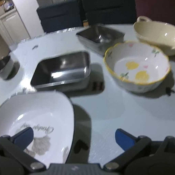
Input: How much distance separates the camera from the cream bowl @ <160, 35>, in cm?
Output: Its depth is about 37.2 cm.
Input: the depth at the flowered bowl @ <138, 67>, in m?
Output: 0.295 m from the camera.
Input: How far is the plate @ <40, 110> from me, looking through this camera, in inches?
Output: 9.9 in from the camera.
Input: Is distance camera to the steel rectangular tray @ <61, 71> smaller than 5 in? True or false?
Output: False
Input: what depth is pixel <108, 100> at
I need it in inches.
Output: Looks like 10.2 in.
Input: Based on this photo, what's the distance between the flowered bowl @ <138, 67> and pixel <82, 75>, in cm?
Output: That's roughly 14.2 cm.
